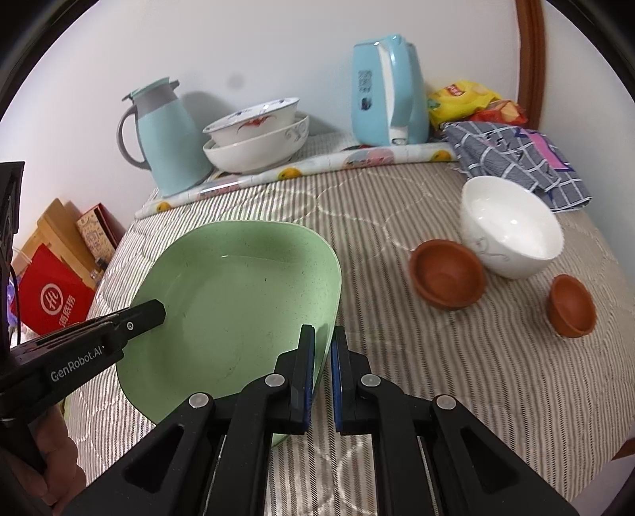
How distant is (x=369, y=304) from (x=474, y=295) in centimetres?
9.3

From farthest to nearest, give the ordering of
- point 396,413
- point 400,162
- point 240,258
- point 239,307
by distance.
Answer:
1. point 400,162
2. point 240,258
3. point 239,307
4. point 396,413

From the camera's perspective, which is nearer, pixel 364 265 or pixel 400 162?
pixel 364 265

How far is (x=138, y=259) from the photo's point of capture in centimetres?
31.6

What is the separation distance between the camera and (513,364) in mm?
150

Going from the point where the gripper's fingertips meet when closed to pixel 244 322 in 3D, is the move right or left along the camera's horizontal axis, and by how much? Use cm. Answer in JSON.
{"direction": "left", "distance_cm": 5.2}

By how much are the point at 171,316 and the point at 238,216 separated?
0.677ft

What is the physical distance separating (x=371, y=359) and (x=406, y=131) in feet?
1.156

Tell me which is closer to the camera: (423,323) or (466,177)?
(423,323)

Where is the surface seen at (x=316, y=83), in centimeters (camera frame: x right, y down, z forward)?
(-1.1, -38.7, 39.7)

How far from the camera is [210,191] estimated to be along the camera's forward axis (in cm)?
36.5

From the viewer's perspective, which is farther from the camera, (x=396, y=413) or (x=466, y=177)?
(x=466, y=177)

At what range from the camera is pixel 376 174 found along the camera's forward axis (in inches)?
13.42

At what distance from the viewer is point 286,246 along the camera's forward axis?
6.47 inches

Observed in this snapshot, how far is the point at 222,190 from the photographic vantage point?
0.365 metres

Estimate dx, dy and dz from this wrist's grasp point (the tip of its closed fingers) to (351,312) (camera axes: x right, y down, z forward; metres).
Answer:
(0.025, 0.001, 0.081)

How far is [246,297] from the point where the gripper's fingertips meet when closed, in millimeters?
64

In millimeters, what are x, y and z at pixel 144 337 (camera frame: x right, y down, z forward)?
(-124, 47, 133)

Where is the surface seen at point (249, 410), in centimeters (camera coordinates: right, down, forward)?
(-2.2, 4.1, 6.1)

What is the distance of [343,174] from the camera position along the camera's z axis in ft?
1.153

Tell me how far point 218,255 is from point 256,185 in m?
0.225

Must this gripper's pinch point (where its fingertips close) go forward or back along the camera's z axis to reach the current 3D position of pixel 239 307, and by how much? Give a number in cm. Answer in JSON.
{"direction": "forward", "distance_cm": 2.9}

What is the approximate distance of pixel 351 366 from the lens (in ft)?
0.288

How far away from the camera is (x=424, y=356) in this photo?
17.5 cm

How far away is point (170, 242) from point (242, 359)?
0.917ft

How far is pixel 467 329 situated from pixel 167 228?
439mm

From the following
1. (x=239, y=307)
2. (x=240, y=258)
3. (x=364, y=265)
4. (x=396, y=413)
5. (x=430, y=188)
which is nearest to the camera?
(x=396, y=413)
